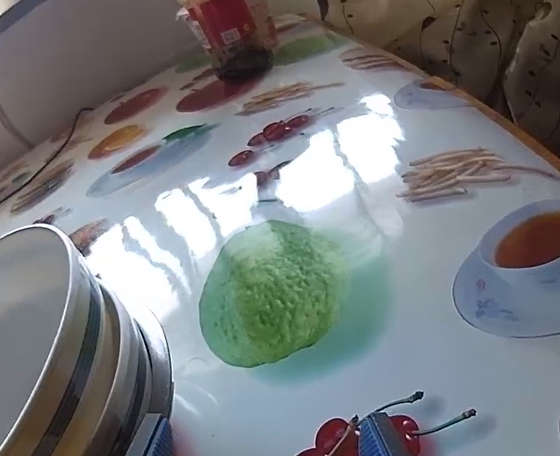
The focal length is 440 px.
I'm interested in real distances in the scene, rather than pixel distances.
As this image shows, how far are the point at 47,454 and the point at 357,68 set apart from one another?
36.3 centimetres

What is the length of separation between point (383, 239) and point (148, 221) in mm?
167

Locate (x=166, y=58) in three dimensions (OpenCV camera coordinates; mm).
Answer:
(-171, -270, 645)

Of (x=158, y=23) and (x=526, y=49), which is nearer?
(x=526, y=49)

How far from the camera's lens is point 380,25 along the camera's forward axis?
1.717 feet

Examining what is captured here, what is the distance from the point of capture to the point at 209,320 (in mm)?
205

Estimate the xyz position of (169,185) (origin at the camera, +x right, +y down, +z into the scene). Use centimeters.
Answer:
(-8.2, -3.3, 32.6)

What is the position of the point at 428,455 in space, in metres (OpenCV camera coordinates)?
(0.049, 0.071, 0.123)

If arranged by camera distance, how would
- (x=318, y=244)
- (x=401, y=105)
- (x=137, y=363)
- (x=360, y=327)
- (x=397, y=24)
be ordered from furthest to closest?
(x=397, y=24)
(x=401, y=105)
(x=318, y=244)
(x=360, y=327)
(x=137, y=363)

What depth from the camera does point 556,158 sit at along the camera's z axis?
20.7 centimetres

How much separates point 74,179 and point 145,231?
0.195 meters

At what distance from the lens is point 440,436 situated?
127 millimetres

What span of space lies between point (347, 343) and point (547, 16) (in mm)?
456

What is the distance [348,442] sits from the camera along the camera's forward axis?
137 millimetres

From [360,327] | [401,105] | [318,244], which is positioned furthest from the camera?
[401,105]

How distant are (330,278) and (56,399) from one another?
0.130 meters

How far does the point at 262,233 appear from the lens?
0.786 feet

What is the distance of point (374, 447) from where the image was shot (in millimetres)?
94

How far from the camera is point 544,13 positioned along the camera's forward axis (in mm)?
393

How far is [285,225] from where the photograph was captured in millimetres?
239

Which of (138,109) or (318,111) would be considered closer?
(318,111)

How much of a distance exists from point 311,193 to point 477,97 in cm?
34.2

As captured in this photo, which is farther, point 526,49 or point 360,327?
point 526,49
